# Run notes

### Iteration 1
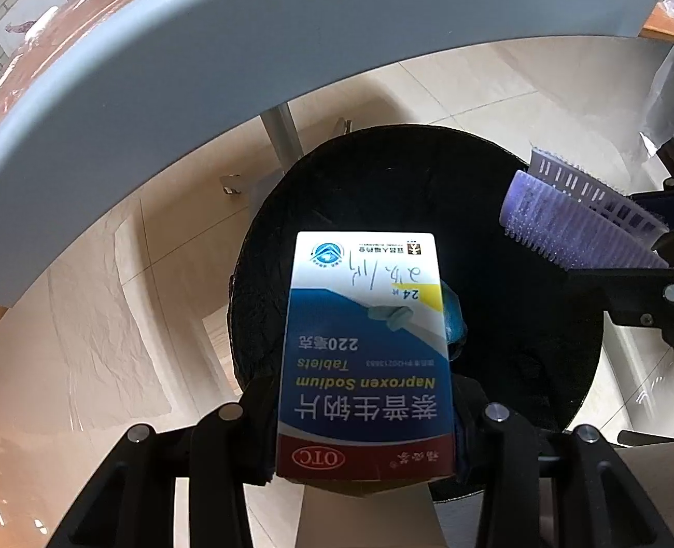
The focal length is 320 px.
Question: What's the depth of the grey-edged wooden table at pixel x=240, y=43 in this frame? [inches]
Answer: 1.8 in.


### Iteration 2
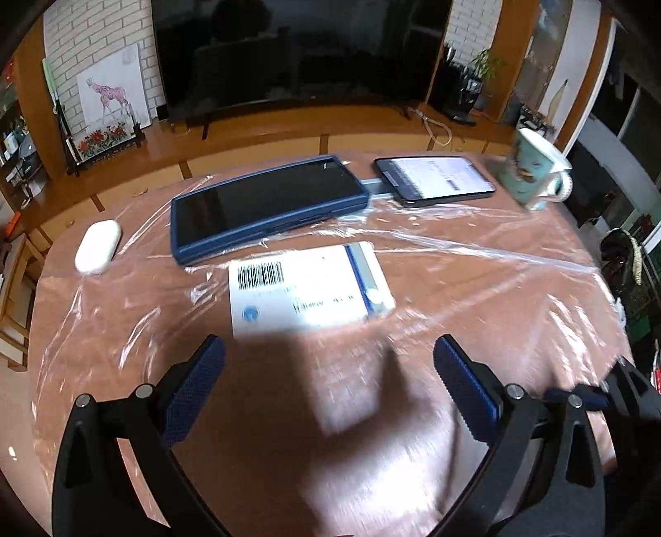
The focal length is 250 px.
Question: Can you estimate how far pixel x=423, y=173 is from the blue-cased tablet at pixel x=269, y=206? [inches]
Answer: 6.4 in.

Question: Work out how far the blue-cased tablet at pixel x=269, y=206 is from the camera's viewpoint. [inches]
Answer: 7.1 in.

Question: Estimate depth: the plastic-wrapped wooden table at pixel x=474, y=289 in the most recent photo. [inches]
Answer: 6.9 in.

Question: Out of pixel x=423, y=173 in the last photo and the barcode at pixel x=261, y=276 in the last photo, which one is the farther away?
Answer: Pixel x=423, y=173 in the last photo.

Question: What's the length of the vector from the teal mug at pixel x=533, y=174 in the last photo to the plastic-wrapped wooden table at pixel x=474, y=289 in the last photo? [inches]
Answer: 7.5 in.

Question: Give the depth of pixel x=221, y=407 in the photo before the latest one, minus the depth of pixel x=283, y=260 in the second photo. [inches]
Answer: -3.1 in.

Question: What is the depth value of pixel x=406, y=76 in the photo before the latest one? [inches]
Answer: 41.7 in.

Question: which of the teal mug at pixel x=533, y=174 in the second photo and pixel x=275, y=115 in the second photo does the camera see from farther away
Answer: Pixel x=275, y=115 in the second photo.

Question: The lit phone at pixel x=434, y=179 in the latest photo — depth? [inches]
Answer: 9.2 in.

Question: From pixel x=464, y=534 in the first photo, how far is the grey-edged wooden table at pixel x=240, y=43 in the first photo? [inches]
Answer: 13.9 in.

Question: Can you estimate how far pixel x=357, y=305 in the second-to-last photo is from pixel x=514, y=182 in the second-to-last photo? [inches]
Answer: 2.9 in.

